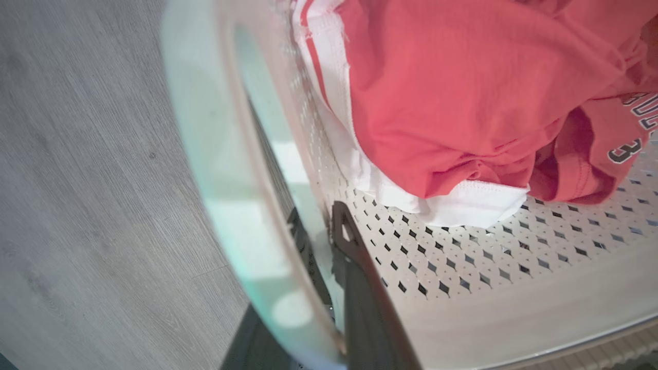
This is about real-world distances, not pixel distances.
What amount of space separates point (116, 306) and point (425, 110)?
25.77 inches

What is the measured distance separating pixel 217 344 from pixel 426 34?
0.66 m

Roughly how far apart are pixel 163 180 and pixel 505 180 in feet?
1.52

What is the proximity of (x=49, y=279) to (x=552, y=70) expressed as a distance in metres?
0.76

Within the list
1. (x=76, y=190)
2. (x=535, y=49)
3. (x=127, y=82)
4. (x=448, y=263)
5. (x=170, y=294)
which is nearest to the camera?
(x=535, y=49)

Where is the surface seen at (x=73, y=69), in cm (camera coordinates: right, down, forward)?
(-37.5, -16.1, 35.2)

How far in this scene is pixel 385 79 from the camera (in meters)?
0.11

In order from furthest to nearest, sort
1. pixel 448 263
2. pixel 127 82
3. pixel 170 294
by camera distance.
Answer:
1. pixel 170 294
2. pixel 127 82
3. pixel 448 263

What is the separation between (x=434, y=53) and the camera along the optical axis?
11.0cm

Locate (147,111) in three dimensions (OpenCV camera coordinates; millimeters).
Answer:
(-276, -102, 380)

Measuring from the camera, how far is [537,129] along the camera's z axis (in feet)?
0.41

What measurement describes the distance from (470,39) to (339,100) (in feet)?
0.21

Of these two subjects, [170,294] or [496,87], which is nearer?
[496,87]

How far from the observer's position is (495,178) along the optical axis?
155mm

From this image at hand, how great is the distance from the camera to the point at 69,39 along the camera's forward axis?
0.34m

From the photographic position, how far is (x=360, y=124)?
4.61 inches

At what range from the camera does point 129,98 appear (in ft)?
1.22

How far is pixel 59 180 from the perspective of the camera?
0.40 metres

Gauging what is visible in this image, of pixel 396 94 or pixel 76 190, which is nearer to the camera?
pixel 396 94

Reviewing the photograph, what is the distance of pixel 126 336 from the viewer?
504mm

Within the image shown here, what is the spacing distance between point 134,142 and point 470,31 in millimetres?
465

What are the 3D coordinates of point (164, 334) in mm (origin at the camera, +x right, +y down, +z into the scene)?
(-340, 327, 511)

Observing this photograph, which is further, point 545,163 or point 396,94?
point 545,163
